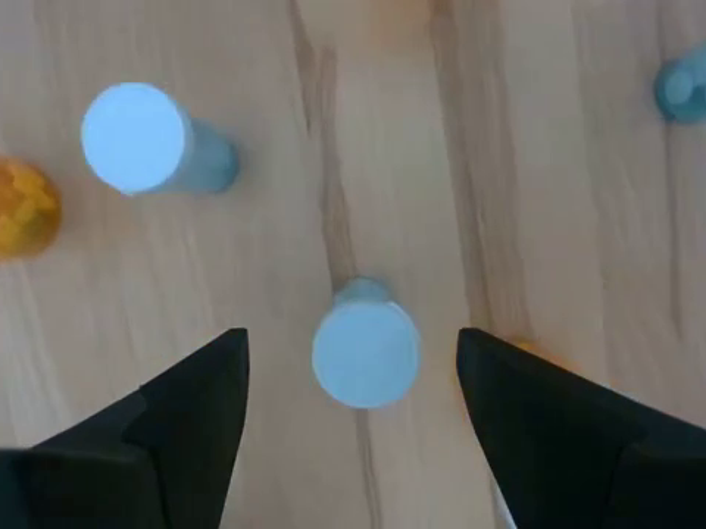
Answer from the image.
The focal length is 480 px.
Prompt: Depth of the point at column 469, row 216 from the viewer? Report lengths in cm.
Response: 17.3

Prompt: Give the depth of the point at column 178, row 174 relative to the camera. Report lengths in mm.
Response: 115

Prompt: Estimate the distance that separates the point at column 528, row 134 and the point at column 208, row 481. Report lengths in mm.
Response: 150

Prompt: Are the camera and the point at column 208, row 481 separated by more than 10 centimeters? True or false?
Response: false

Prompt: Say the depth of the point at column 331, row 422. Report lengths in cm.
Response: 18.2

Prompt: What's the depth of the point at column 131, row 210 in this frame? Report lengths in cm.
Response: 17.4

